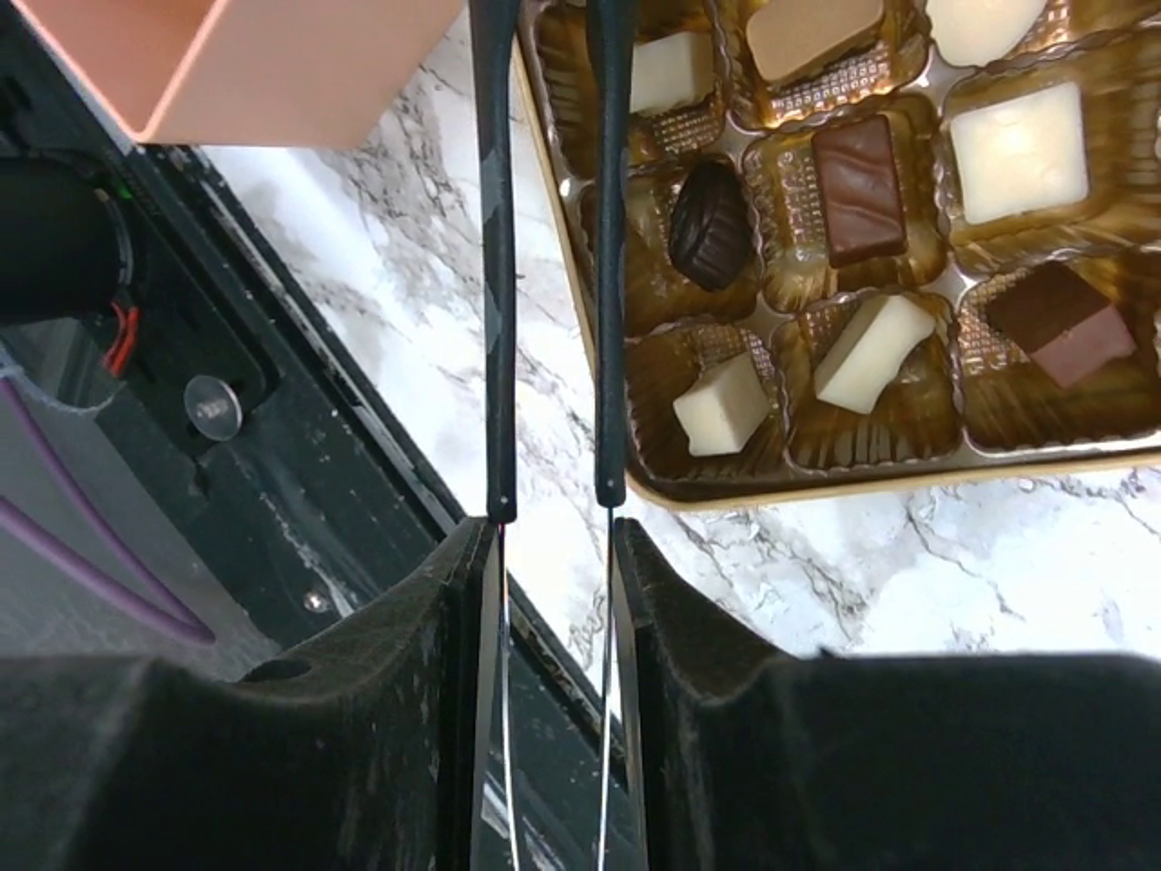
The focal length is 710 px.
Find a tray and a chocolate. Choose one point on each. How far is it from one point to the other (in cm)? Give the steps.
Tray: pixel (969, 412), depth ≈ 18.4 cm
Chocolate: pixel (1062, 322), depth ≈ 16.9 cm
Gap in the image plane ≈ 2.5 cm
Depth gap = 18.4 − 16.9 = 1.5 cm
Distance = √(gap in the image plane² + depth gap²) = √(2.5² + 1.5²) = 2.9 cm
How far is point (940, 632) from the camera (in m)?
0.246
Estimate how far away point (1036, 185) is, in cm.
17.3
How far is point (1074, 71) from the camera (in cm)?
16.0
